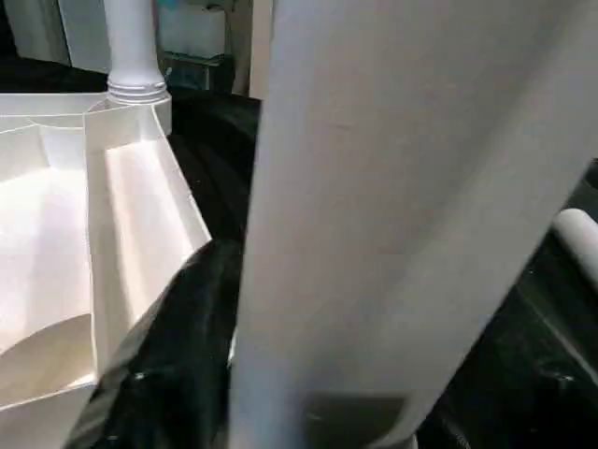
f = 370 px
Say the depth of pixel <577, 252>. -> The camera is 22.3 centimetres from pixel <577, 252>.
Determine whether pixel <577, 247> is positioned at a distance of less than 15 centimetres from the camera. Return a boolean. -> false
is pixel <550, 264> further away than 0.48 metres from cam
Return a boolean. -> false
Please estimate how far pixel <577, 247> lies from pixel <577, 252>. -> That's roughly 0.3 centimetres.
